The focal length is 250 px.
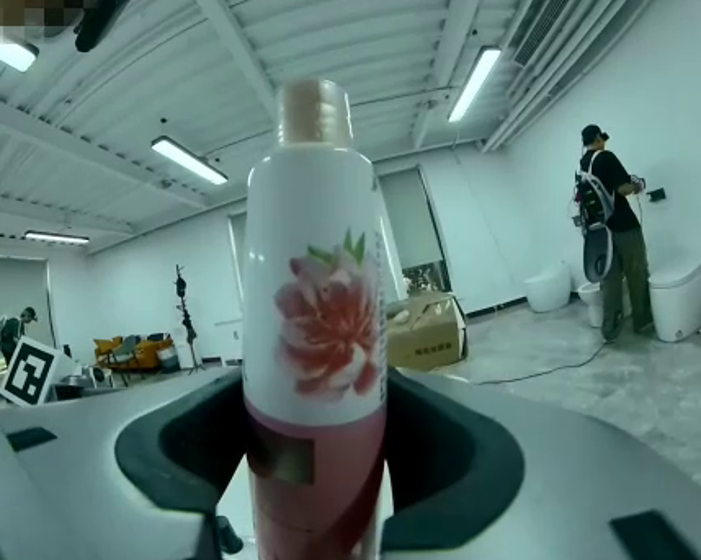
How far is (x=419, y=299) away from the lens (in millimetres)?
2726

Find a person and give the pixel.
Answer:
[626, 214]

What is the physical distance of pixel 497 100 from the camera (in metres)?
2.656

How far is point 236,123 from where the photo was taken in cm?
213.1

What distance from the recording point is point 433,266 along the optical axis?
3959 mm

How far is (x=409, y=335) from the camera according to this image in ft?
7.691

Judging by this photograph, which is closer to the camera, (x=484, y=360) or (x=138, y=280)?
(x=484, y=360)

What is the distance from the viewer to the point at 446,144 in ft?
11.407

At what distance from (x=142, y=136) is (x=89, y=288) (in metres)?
4.683

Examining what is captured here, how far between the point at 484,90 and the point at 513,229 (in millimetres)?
2163

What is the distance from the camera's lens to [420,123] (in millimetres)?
2883

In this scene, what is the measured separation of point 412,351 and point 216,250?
11.498 feet

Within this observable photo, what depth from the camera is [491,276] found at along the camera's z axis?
372.8 centimetres

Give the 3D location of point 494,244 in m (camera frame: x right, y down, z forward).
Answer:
(2.303, -0.520, 3.688)

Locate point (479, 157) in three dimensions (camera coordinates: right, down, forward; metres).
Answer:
(2.227, -1.979, 3.644)

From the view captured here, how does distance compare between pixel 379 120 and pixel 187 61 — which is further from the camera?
pixel 379 120

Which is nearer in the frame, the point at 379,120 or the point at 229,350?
the point at 379,120

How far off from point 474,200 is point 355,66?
280.1cm
